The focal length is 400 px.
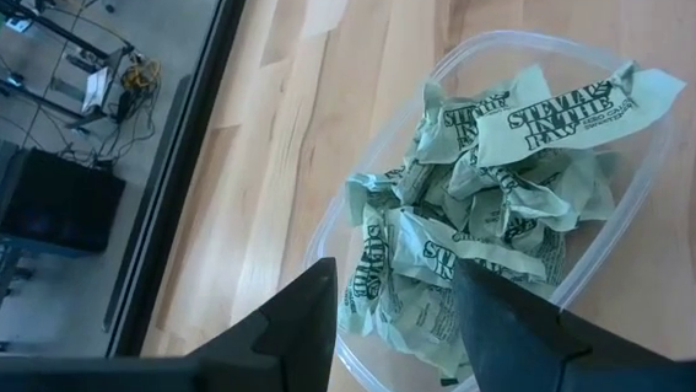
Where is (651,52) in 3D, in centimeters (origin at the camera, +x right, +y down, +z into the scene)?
(13.0, -6.1, 16.6)

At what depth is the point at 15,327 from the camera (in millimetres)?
2547

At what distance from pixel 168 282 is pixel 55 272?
275.1 centimetres

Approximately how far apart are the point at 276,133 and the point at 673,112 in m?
0.234

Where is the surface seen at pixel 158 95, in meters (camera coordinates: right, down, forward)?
(-1.140, -0.606, 2.441)

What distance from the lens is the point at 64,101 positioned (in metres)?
2.904

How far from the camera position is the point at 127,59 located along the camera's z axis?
2735mm

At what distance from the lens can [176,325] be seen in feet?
0.970

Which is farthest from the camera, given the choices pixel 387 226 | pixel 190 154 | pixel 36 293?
pixel 36 293

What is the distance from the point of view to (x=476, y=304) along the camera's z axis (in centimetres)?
8.7

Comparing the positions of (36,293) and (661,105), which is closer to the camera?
(661,105)

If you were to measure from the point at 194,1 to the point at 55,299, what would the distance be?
2010mm

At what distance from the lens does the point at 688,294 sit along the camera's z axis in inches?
5.21

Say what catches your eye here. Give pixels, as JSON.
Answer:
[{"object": "clear tub", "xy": [652, 166]}]

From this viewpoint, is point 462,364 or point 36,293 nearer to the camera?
point 462,364

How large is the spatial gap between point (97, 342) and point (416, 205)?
2.271 meters

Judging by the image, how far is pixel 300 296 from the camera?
0.263 ft

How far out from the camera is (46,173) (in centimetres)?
206.1
